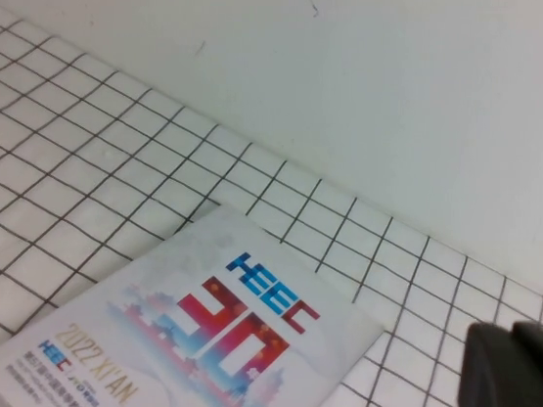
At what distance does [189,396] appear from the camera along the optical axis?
0.476 metres

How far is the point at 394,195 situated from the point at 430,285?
109mm

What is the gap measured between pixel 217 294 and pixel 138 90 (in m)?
0.309

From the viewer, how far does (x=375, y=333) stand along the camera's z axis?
1.889 ft

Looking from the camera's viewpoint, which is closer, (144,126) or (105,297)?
(105,297)

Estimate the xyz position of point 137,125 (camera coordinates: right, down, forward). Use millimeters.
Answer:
(-155, -90, 689)

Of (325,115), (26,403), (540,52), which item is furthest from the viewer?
(325,115)

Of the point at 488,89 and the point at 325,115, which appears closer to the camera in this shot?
the point at 488,89

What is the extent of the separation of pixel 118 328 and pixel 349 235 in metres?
0.279

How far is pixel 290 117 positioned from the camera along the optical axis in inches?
26.64

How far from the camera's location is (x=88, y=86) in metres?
0.711

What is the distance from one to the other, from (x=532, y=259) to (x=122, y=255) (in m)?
0.435

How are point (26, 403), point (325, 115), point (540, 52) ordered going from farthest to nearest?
point (325, 115)
point (540, 52)
point (26, 403)

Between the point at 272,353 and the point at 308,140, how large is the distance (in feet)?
0.871

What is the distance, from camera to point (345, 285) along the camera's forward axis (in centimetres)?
61.3

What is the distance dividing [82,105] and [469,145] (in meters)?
0.429

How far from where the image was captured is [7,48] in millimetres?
716

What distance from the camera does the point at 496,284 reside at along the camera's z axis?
2.197ft

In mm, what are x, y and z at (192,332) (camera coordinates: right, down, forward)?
(-69, 112, 514)

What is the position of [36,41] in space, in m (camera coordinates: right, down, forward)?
(-0.289, -0.200, 0.738)

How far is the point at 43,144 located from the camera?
0.633 metres

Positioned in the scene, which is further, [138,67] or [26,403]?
[138,67]

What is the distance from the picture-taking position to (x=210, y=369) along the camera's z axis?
496 mm
